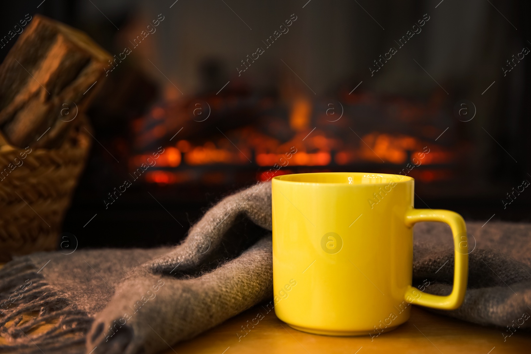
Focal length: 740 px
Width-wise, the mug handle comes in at 38 millimetres.
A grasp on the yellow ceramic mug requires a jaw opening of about 97 millimetres.
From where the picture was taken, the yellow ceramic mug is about 427 millimetres away.
